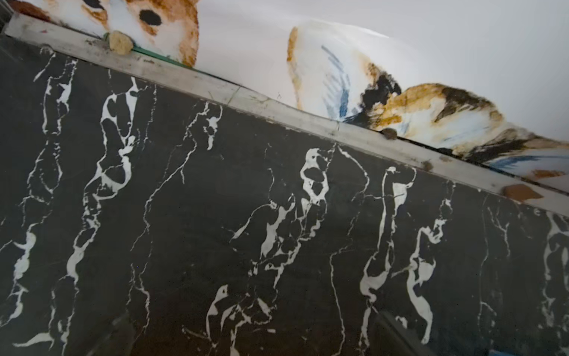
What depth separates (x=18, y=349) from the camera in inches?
5.46

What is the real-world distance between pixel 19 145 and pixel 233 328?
20.0 centimetres

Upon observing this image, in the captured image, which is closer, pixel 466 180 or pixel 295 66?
pixel 295 66

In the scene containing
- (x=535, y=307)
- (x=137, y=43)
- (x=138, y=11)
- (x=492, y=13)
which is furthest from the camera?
(x=535, y=307)

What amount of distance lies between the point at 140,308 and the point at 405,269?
208mm

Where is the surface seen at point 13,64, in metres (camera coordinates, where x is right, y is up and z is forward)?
(-0.208, 0.082, 0.170)

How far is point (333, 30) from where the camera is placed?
0.18m

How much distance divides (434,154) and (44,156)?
337 mm

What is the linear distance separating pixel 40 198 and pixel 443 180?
1.075 feet

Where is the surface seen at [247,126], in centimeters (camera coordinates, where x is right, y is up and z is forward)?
(-3.3, 4.0, 20.8)

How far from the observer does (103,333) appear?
7.2 centimetres

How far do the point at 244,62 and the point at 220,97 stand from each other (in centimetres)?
3.5

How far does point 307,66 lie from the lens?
0.698 ft

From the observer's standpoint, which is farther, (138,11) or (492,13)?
(138,11)

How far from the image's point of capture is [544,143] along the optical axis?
247mm

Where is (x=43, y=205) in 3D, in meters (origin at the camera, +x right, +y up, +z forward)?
(-0.171, -0.018, 0.157)

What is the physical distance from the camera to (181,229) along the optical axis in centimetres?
17.8

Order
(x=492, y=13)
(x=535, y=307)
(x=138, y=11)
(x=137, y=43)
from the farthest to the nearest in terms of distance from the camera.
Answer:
(x=535, y=307), (x=137, y=43), (x=138, y=11), (x=492, y=13)

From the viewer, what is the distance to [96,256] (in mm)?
160

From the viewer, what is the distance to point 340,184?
219 millimetres

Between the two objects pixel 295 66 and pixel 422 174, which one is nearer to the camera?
pixel 295 66

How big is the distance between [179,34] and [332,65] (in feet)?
0.42

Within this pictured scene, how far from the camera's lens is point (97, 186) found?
0.554 feet
